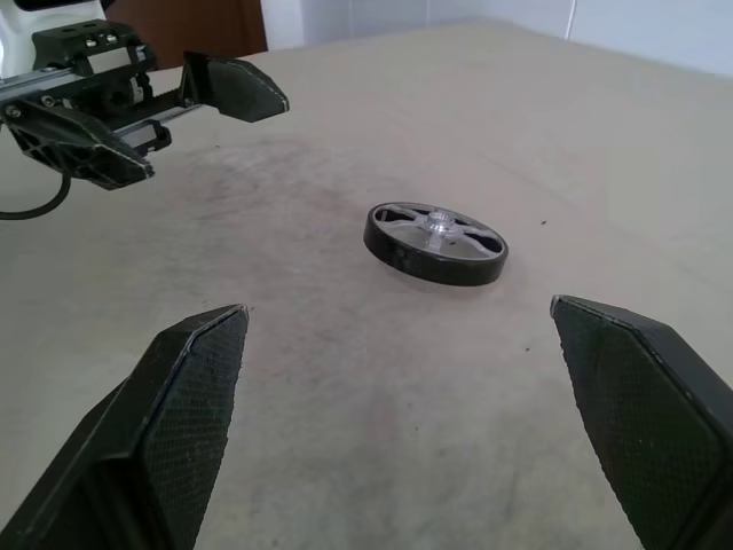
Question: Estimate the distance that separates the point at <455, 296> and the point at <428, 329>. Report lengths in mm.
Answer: 28 millimetres

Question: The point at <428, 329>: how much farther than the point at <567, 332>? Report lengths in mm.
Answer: 119 millimetres

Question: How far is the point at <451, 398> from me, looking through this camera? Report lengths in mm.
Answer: 184 millimetres

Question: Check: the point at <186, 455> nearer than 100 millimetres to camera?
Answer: yes

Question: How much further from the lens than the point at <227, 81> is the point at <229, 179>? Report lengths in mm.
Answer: 129 millimetres

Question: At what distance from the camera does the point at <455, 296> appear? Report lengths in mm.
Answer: 232 millimetres

